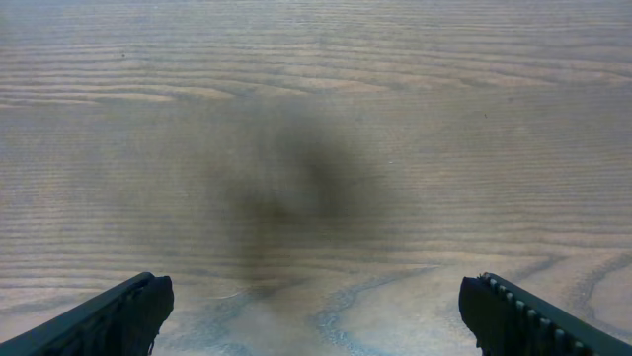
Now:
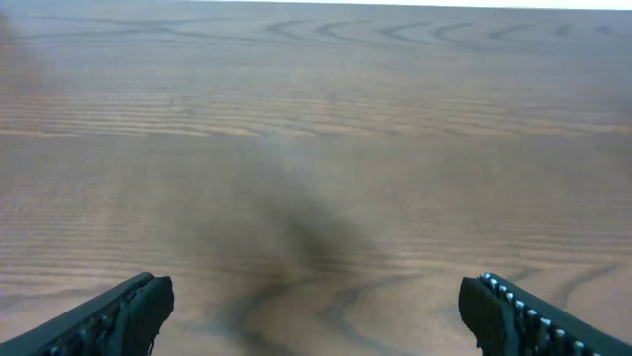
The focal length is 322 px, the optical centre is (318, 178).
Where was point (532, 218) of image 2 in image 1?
[561, 192]
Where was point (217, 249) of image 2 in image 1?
[191, 247]
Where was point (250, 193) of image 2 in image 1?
[226, 174]
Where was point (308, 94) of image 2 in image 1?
[293, 37]
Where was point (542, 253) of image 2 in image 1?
[570, 236]
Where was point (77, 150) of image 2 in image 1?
[10, 126]
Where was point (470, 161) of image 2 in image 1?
[491, 122]
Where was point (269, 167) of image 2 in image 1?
[247, 139]
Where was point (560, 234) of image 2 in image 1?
[593, 212]
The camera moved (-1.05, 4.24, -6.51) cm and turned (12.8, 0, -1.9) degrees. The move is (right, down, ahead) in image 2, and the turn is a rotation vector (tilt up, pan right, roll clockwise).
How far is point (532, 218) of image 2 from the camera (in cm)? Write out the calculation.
Match in image 1: (561, 192)
Lens distortion: small
Corrected for the turn = (561, 192) rotated by (-12.8, 0, 1.9) degrees = (569, 275)
Shift in y = 275 − 218 = 57 px
Pixels from centre = 275 − 178 = 97 px
Depth = (focal length × move down − pixels from centre × move ahead) ÷ shift = (322 × 4.24 − 97 × (-6.51)) ÷ 57 = (1365.28 − (-631.47)) ÷ 57 = 1996.75 ÷ 57 = 35.0 cm
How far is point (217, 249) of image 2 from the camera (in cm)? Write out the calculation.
Match in image 1: (191, 247)
Lens distortion: small
Corrected for the turn = (191, 247) rotated by (-12.8, 0, 1.9) degrees = (178, 323)
Shift in y = 323 − 249 = 74 px
Pixels from centre = 323 − 178 = 145 px
Depth = (focal length × move down − pixels from centre × move ahead) ÷ shift = (322 × 4.24 − 145 × (-6.51)) ÷ 74 = (1365.28 − (-943.95)) ÷ 74 = 2309.23 ÷ 74 = 31.2 cm
